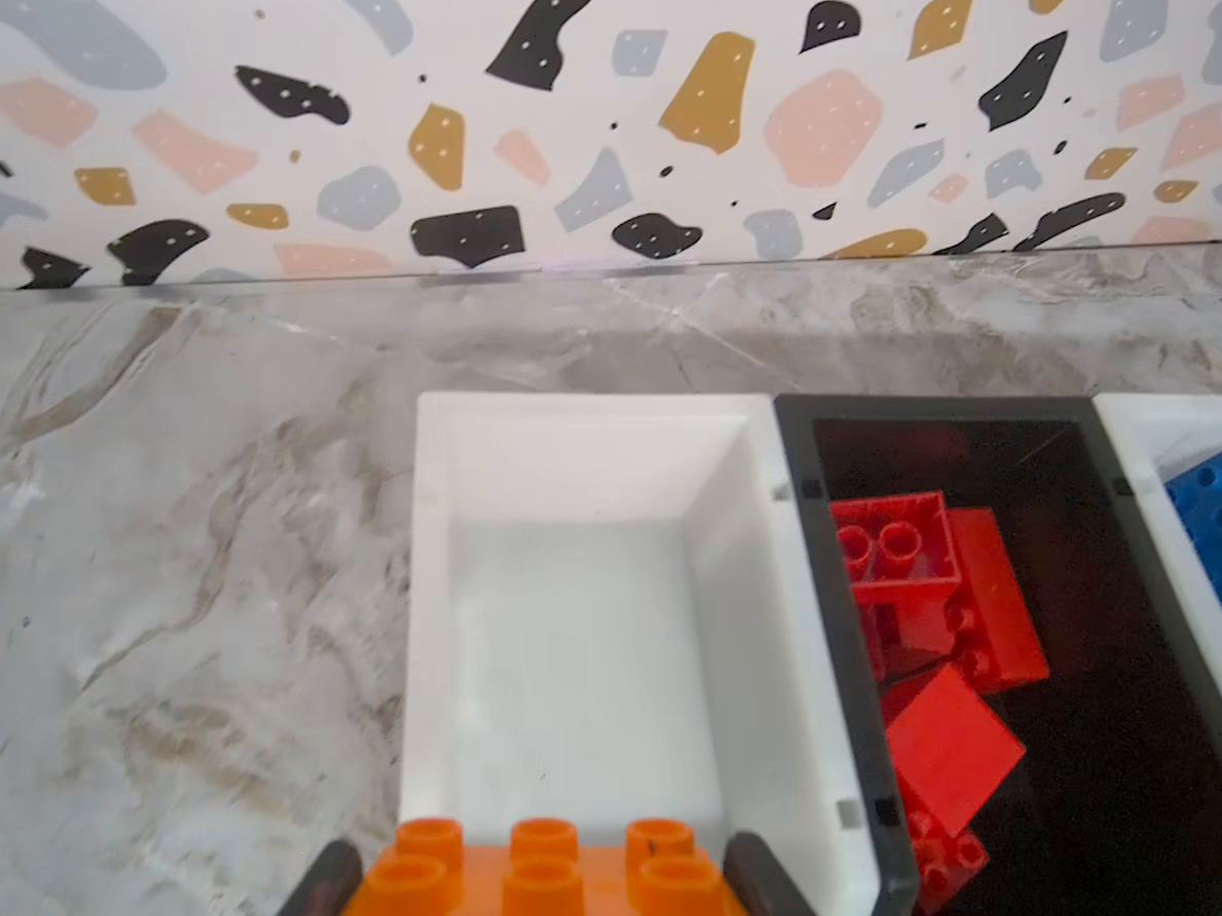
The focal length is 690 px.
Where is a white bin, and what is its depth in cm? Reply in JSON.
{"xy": [618, 646], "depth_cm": 27.4}
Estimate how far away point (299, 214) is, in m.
0.330
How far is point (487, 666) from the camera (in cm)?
26.7
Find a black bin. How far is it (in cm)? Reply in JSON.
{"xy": [1127, 827], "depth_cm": 22.6}
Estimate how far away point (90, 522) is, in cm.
27.8
